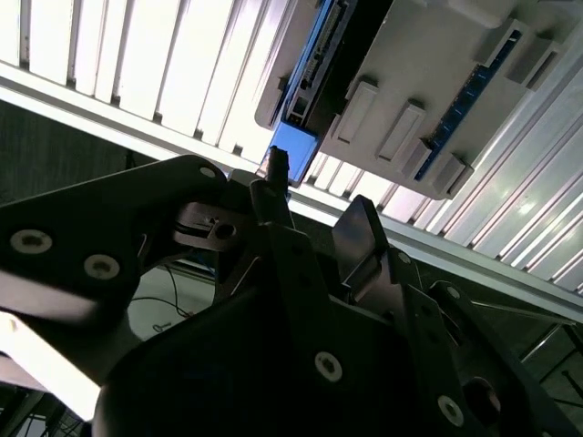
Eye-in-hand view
[INFO] further back: the spot at pixel [537, 321] or the spot at pixel [43, 55]: the spot at pixel [537, 321]
[INFO] the spot at pixel [301, 108] observed depth: 174 mm
[INFO] the spot at pixel [553, 96] depth value: 310 mm
[INFO] proximity winner the spot at pixel [69, 80] vs the spot at pixel [220, 186]: the spot at pixel [220, 186]
[INFO] the spot at pixel [213, 204] z-depth: 104 mm
[INFO] spatial distance the spot at pixel [553, 96] to the spot at pixel [213, 204]: 339 mm
[INFO] est. distance the spot at pixel [220, 186] to the spot at pixel [69, 80]: 298 mm
